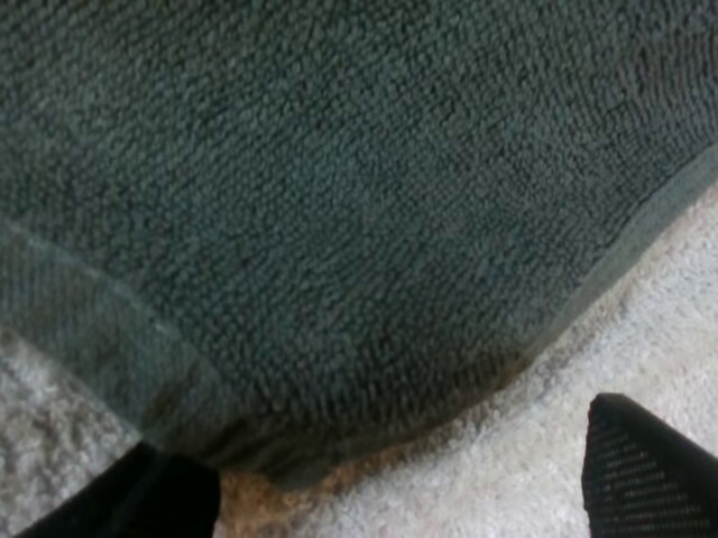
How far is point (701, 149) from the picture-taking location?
147 millimetres

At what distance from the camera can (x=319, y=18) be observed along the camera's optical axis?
106 mm

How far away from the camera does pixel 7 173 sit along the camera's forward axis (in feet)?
0.309

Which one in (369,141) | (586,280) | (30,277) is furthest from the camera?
(586,280)

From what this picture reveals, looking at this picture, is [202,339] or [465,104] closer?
[202,339]

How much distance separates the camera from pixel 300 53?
0.350 ft

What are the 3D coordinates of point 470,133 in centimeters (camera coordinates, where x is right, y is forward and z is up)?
(1.7, 12.2, 2.6)

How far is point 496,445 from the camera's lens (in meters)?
0.144

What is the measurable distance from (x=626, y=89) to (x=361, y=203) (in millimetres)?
62

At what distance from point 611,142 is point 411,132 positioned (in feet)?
0.147

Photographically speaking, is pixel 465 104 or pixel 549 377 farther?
pixel 549 377

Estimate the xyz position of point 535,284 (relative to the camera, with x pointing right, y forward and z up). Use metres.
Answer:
(0.032, 0.134, -0.001)

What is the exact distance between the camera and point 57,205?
0.097m

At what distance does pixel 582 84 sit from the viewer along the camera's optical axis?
0.130m

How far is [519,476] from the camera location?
14.8 centimetres

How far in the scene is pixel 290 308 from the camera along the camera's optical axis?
10.1 centimetres

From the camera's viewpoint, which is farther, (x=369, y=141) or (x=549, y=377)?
(x=549, y=377)

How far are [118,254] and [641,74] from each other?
0.103 metres

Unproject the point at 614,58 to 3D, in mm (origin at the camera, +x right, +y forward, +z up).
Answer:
(46, 131, 42)

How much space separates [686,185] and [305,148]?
87 mm

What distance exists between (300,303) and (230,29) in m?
0.040

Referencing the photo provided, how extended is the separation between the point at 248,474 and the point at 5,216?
0.171 ft

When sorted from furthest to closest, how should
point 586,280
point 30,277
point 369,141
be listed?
point 586,280
point 369,141
point 30,277
